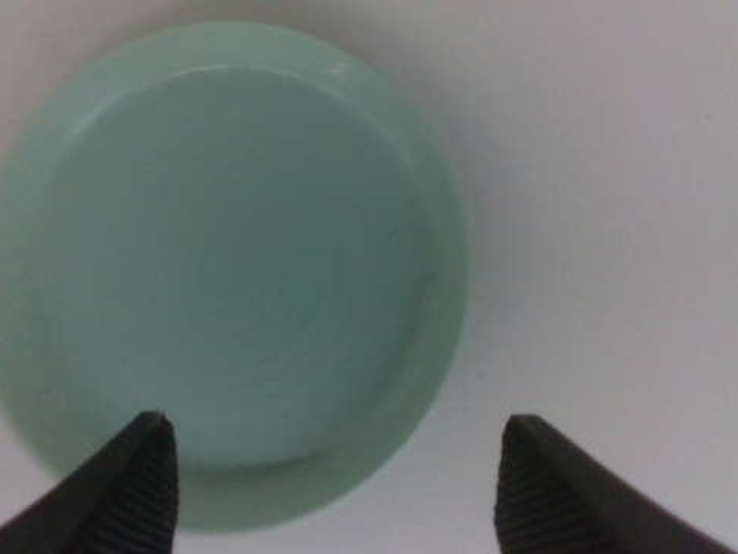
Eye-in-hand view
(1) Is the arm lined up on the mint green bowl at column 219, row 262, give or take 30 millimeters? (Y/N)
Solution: N
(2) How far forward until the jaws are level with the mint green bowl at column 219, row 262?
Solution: 16.0 centimeters
